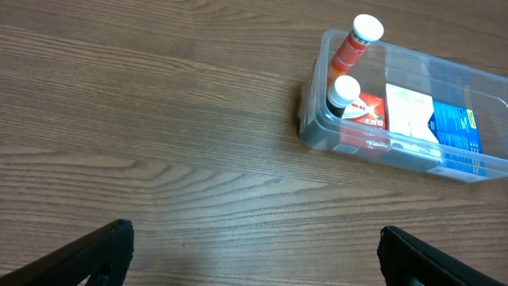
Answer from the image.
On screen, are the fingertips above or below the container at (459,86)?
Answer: Below
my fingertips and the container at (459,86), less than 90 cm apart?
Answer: Yes
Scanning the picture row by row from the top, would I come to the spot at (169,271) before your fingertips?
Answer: No
